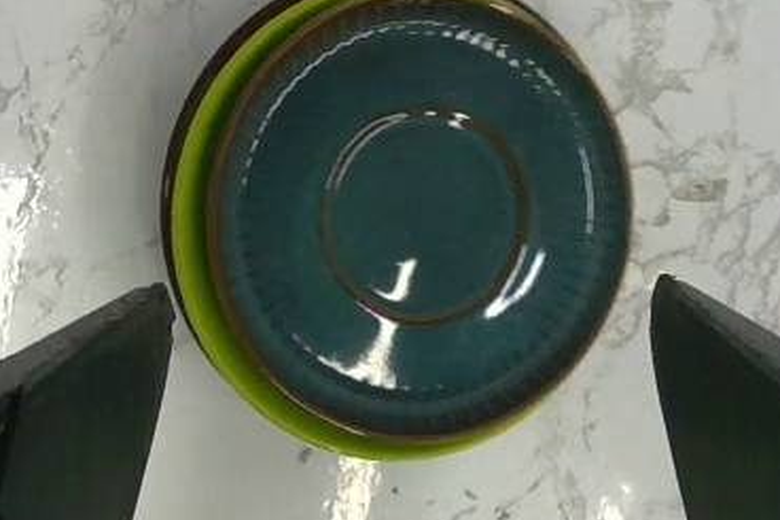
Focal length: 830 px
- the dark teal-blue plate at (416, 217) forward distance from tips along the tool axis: 3.3 in
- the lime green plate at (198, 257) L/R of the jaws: Left
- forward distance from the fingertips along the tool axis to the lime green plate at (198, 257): 2.3 in
